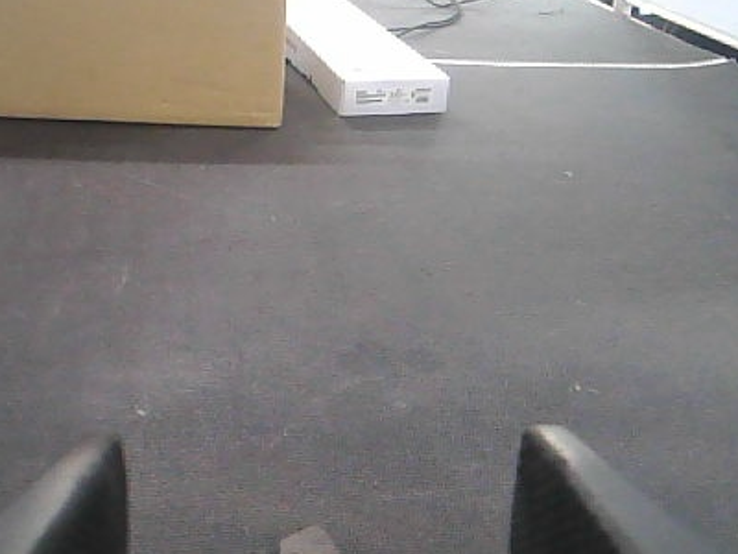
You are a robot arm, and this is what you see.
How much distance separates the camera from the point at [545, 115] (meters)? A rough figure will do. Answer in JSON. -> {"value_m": 1.16}
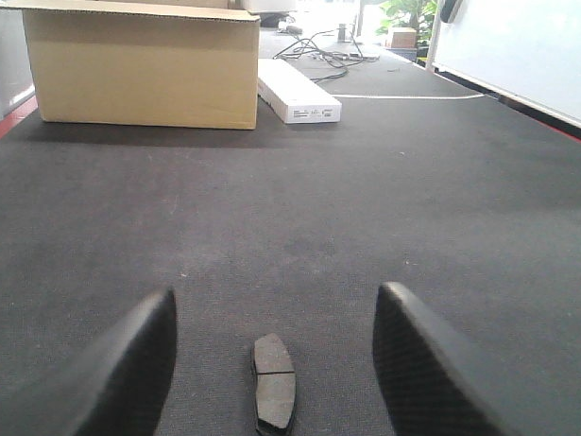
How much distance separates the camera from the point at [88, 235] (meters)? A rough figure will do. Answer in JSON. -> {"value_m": 0.60}
